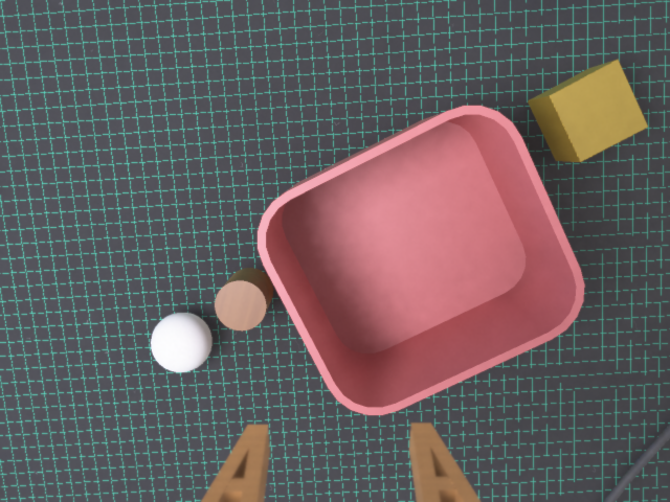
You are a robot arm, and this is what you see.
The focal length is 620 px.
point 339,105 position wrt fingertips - Right: 2 millimetres; up: 9 millimetres; forward: 236 millimetres.
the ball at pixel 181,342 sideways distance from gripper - Left: 81 millimetres.
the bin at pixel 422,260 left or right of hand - Right.
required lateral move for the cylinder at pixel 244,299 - Left.
